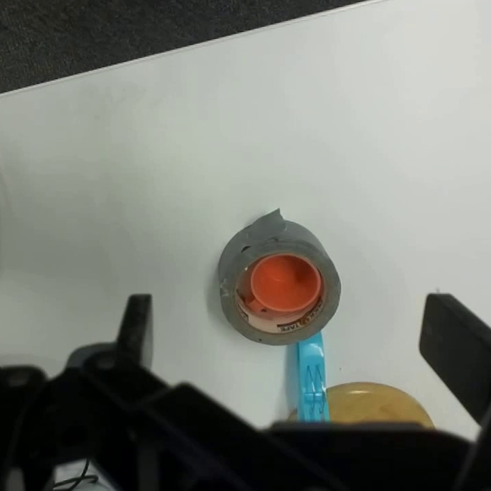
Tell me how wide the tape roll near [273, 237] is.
10.1 cm

